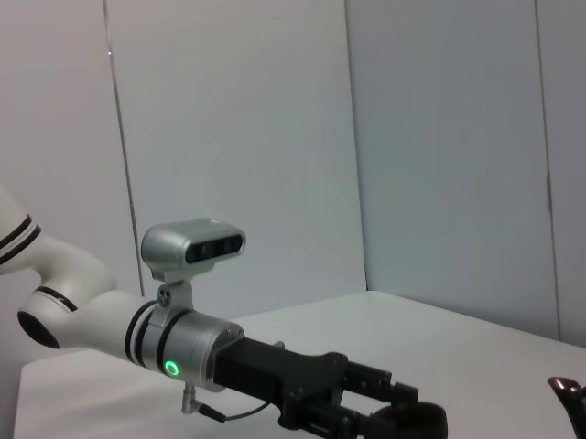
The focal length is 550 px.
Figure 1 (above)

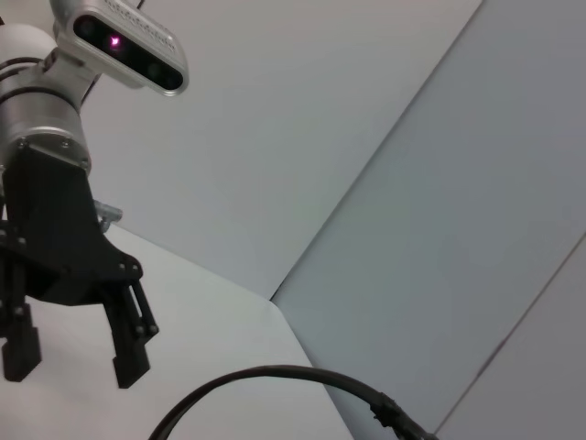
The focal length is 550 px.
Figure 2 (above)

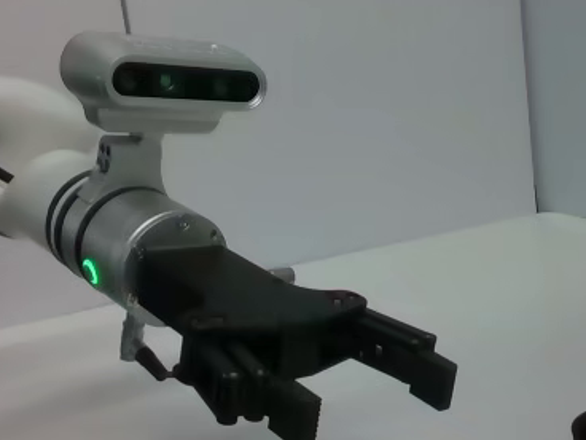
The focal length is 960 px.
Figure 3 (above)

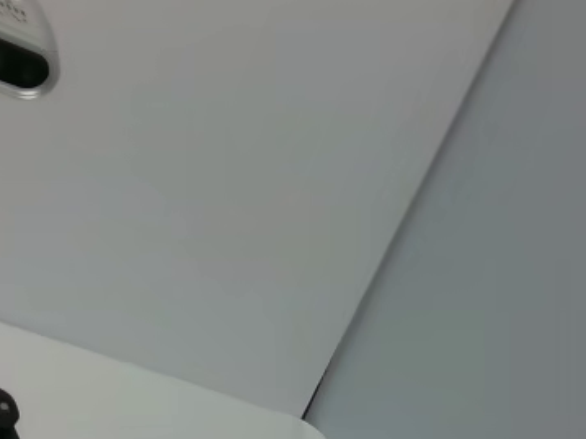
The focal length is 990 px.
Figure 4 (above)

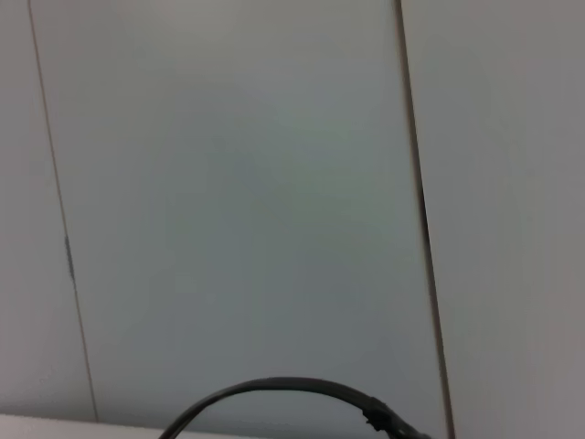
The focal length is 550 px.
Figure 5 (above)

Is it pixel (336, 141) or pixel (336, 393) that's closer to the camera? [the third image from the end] Pixel (336, 393).
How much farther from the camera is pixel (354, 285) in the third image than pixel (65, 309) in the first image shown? 35.8 cm.
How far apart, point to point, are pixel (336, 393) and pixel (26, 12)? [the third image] 44.8 cm.
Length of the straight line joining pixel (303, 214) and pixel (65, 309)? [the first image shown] 54.3 cm.
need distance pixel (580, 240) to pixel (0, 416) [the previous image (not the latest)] 50.7 cm.
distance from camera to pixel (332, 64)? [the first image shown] 98.4 cm.
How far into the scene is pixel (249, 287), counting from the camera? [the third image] 44.5 cm.
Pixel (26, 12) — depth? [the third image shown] 84.6 cm.
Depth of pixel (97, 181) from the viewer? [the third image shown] 53.0 cm.
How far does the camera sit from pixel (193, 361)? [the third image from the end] 40.4 cm.
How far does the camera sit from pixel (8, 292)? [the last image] 65.9 cm.
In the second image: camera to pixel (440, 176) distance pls 76.5 cm.
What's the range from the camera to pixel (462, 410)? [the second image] 59.6 cm.
